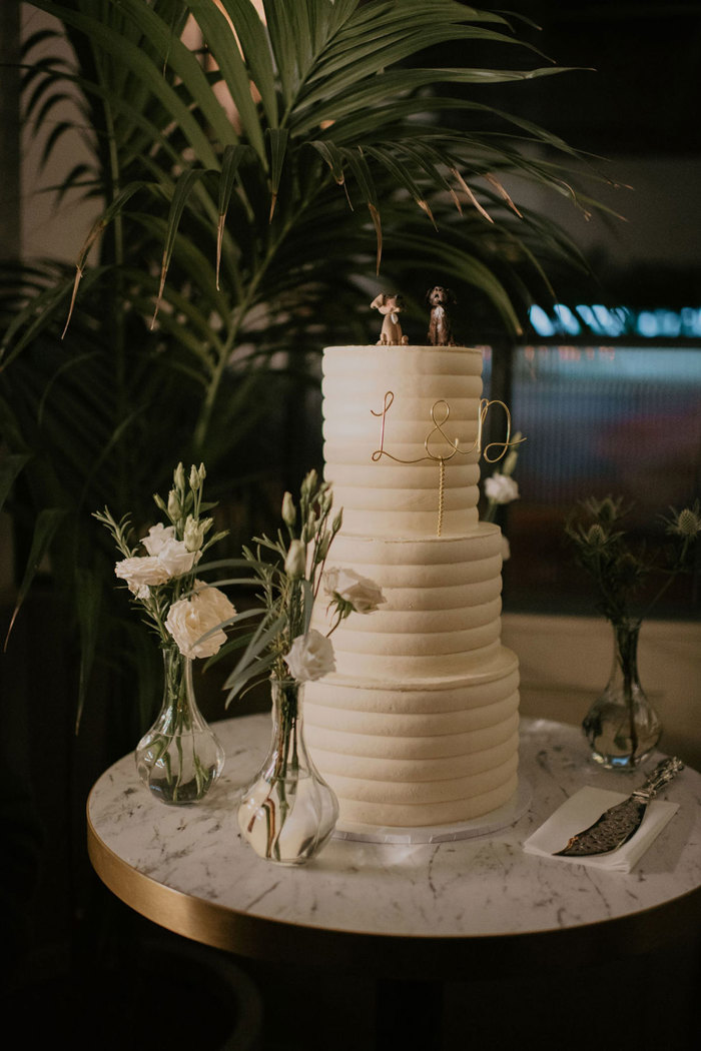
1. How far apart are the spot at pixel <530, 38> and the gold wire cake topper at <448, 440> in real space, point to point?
Roughly 0.688 m
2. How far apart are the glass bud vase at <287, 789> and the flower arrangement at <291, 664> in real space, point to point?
Roughly 0.136 m
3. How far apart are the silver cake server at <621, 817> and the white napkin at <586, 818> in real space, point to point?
Roughly 0.035 m
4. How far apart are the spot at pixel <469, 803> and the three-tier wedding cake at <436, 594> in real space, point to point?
Roughly 0.203 m
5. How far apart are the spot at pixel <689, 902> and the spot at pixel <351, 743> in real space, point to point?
Roughly 0.333 m
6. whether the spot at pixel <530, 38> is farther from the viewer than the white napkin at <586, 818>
Yep
